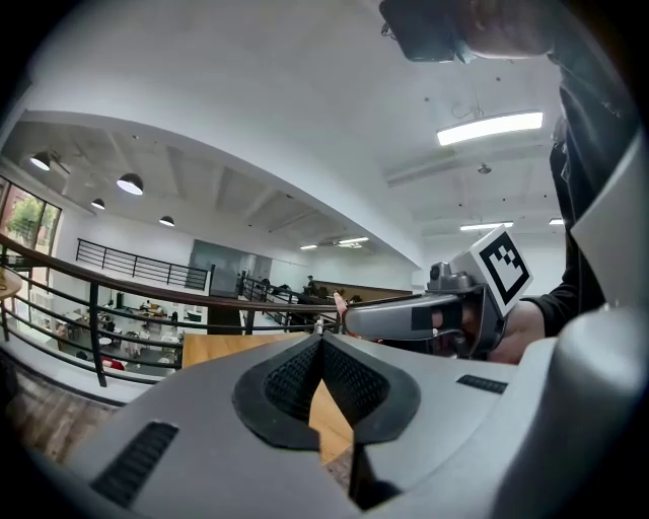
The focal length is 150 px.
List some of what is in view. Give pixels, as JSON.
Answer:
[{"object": "shrimp", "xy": [341, 302]}]

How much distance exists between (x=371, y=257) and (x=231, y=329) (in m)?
5.242

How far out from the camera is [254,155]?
3.657ft

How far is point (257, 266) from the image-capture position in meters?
6.428

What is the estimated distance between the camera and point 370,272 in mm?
5481

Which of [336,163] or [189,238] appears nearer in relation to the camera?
[336,163]

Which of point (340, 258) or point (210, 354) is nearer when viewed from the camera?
point (210, 354)

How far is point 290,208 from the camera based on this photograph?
15.399 feet

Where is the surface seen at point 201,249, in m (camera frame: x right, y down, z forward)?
(-4.692, -0.449, 5.115)

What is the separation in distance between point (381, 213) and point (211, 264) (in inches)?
245.87

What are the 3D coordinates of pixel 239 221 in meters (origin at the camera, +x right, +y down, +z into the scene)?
(-3.327, -1.629, 5.745)

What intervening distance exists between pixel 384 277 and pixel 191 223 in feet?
23.751

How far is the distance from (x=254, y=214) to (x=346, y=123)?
462.4 centimetres

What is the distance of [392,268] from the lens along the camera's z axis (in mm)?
4950

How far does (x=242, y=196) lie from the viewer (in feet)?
14.068

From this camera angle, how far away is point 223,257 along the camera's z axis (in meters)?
5.708

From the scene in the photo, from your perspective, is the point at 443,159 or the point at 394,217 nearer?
the point at 443,159

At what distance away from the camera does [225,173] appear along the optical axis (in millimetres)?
3298
